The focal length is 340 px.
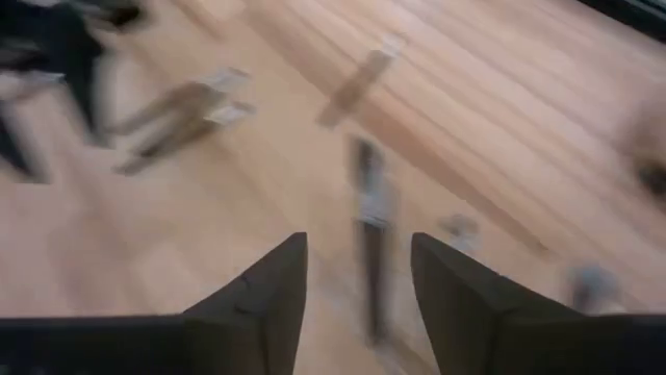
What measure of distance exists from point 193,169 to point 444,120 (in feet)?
0.811

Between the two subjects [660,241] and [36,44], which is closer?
[36,44]

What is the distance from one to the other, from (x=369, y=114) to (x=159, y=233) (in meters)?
0.227

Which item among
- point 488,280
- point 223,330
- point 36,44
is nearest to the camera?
point 223,330

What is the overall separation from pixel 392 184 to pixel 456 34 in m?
0.189

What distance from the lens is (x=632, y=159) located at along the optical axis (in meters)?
0.285

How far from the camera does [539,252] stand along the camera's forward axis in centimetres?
26.7

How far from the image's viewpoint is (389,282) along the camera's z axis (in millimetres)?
269

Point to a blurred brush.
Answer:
(369,224)

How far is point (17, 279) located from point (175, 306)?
15.7cm

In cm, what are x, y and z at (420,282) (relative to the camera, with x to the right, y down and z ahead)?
(2.6, 2.7, 9.7)

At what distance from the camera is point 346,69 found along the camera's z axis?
0.357m

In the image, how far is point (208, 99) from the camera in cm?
36.0

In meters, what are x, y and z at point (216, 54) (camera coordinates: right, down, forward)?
(-0.129, -0.154, 0.385)

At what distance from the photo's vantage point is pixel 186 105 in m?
0.360

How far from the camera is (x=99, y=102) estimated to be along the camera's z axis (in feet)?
0.716

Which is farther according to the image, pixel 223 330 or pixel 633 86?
pixel 633 86

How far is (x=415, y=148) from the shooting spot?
31.3 cm
